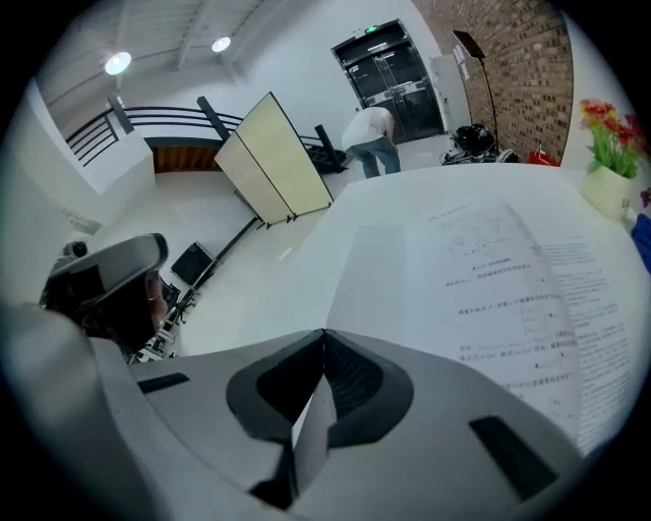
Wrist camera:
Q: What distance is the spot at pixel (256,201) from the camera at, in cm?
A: 286.0 cm
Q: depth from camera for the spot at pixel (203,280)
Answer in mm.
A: 3140 mm
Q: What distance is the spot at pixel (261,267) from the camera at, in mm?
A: 2223 mm
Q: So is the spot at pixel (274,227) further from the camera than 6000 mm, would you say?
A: no
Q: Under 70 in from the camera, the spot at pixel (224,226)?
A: no
